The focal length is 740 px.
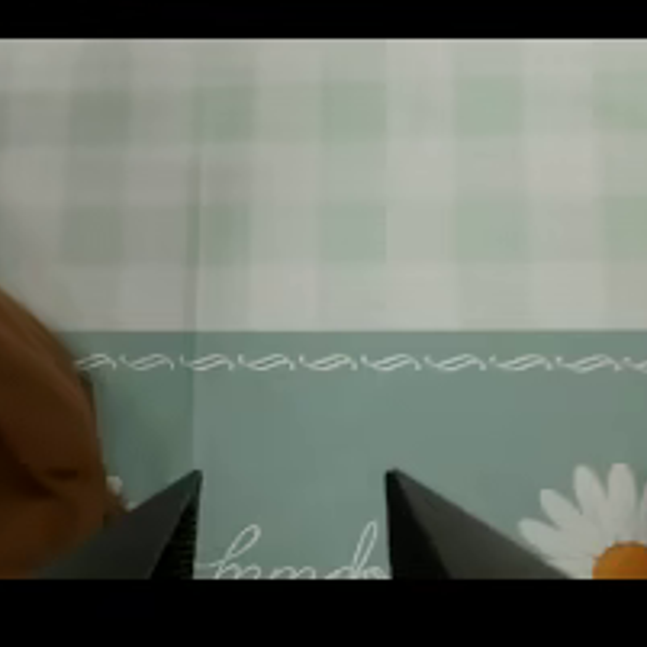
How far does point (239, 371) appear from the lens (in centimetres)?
43.3

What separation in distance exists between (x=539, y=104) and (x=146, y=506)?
15.00 inches

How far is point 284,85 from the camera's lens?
47.2 centimetres

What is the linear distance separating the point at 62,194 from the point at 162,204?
0.221 feet

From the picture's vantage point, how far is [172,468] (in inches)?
16.74

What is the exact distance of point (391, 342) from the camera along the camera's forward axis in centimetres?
42.8

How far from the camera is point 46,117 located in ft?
1.58

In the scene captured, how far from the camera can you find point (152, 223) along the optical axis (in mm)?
459

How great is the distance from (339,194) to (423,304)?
0.278 feet

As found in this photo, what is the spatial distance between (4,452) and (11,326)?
2.88 inches

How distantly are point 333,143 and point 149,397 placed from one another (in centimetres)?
19.2

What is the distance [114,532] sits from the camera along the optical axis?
0.15 m

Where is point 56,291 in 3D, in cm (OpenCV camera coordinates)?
(-16.7, -2.0, 45.6)

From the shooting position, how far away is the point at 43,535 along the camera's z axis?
40.6cm

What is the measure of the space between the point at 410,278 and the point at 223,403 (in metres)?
0.13

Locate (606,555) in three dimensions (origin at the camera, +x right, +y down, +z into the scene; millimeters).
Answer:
(147, 121, 389)

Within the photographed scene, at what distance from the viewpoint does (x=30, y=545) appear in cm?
40.5

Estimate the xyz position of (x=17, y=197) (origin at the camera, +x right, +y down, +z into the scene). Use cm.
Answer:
(-19.8, -8.1, 47.2)
